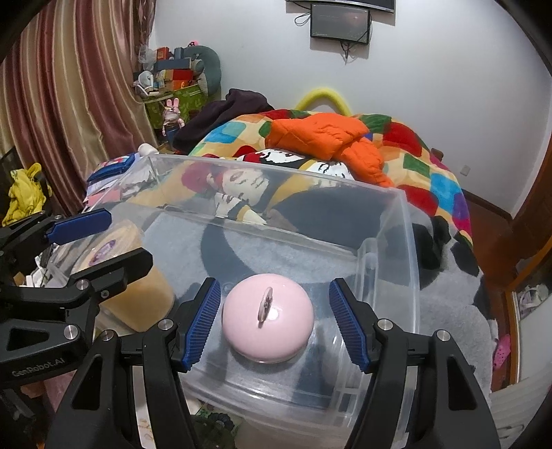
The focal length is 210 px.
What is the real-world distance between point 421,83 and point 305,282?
166.3 cm

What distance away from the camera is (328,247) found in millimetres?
200

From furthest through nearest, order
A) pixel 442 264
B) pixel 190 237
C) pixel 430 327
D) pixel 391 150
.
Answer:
1. pixel 391 150
2. pixel 442 264
3. pixel 190 237
4. pixel 430 327

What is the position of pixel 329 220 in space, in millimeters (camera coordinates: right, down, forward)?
(51, -8, 182)

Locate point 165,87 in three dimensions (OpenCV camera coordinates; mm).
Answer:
(-802, -1063, 1193)

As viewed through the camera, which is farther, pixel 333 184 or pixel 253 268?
pixel 253 268

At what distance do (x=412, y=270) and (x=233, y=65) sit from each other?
6.127 ft

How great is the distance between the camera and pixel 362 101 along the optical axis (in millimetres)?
1250

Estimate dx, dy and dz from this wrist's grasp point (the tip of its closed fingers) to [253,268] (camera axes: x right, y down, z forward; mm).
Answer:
(-17, -1, 59)

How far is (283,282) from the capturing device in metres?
0.134

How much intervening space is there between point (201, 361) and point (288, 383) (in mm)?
66

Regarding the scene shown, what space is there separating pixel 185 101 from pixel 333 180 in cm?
158.4

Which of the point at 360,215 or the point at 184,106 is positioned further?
the point at 184,106

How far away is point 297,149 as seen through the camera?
35.2cm

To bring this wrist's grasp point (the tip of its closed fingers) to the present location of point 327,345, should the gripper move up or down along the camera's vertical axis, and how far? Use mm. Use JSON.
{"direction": "down", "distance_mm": 51}

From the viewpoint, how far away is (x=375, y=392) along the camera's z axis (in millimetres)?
42

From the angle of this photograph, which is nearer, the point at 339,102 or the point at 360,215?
the point at 360,215

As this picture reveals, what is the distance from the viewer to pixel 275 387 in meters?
0.120

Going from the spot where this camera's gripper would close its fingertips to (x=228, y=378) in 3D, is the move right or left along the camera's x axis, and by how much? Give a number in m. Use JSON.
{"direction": "left", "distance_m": 0.032}

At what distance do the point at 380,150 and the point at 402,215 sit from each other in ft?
2.003

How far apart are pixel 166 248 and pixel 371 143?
416 millimetres

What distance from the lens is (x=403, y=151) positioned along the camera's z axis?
569 millimetres

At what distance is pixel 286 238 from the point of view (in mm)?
209

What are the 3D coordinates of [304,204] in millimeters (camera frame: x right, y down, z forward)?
(28, -21, 179)

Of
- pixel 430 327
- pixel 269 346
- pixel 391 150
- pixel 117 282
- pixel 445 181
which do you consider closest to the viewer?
pixel 117 282

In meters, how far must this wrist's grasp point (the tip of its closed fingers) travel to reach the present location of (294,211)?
0.081

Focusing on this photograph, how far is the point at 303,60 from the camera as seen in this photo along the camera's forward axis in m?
1.176
